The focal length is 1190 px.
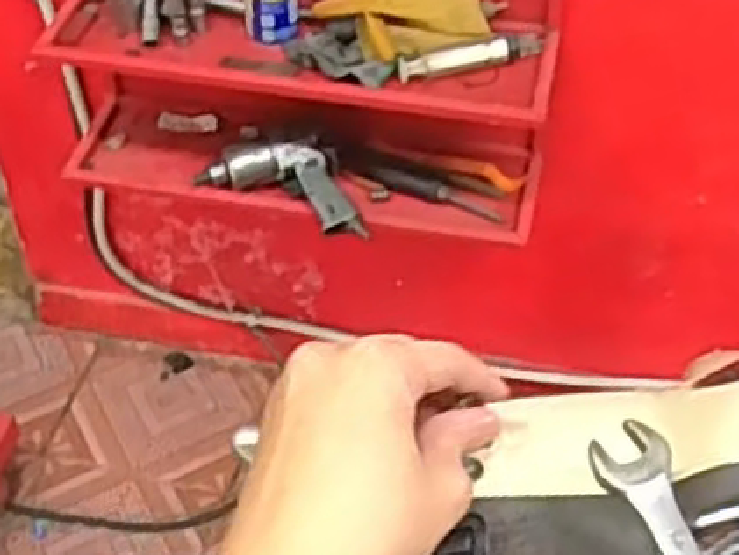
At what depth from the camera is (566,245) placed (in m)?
1.640

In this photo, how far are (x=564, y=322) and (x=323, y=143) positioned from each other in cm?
48.3

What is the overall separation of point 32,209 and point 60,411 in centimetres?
32.7

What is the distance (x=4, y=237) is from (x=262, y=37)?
917 mm

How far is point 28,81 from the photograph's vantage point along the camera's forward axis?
1.598 metres

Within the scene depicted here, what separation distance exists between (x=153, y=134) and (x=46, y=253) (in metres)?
0.380

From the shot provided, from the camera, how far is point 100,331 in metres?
1.976

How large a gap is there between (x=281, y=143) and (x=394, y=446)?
1.078m

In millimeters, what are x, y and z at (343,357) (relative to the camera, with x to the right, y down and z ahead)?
(-9, 29, 434)

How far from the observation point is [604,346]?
67.70 inches

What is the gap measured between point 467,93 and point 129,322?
0.839 m

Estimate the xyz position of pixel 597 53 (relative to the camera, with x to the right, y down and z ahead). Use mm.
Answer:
(276, -271, 1420)

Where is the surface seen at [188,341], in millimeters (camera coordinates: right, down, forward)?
(-294, 102, 1954)

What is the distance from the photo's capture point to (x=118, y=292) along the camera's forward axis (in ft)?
6.134

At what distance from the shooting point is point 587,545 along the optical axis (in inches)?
18.29

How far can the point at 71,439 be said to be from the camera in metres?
1.856

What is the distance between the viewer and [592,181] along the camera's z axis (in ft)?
5.107

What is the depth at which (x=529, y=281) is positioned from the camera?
5.572 feet
